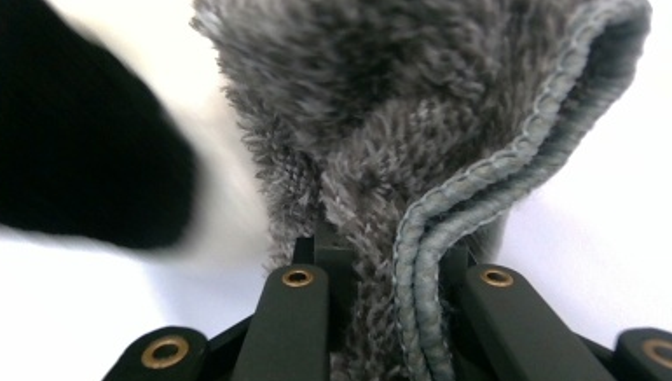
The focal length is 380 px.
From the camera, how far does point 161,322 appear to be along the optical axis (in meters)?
0.178

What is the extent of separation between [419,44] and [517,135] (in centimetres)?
2.9

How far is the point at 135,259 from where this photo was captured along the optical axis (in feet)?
0.647

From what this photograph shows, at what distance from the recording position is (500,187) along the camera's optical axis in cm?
7.9

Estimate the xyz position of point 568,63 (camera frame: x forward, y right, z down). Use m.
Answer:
(0.069, 0.043, -0.024)

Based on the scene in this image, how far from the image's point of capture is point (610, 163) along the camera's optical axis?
14.8 centimetres

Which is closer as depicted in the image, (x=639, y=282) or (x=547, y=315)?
(x=547, y=315)

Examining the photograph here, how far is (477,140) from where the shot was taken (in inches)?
3.32

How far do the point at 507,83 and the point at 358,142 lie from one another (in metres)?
0.035

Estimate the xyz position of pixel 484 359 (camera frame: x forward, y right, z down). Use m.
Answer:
(0.066, 0.026, 0.030)

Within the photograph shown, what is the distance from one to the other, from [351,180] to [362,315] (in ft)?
0.102

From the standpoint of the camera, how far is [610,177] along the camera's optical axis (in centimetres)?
14.6

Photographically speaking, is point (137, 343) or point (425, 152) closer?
point (137, 343)

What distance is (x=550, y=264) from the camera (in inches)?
5.49

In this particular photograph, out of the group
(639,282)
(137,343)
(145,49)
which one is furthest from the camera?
(145,49)

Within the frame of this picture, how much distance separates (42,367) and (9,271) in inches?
2.68

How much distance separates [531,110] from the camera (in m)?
0.073

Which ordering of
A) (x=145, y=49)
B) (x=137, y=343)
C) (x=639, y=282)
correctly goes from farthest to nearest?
(x=145, y=49), (x=639, y=282), (x=137, y=343)

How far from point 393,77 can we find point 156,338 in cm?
7.2

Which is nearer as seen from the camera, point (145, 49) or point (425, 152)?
point (425, 152)

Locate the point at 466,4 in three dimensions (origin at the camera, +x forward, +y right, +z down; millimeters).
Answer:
(78, 27, -38)

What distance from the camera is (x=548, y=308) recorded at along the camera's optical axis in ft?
0.207

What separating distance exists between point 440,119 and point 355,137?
2.1 centimetres
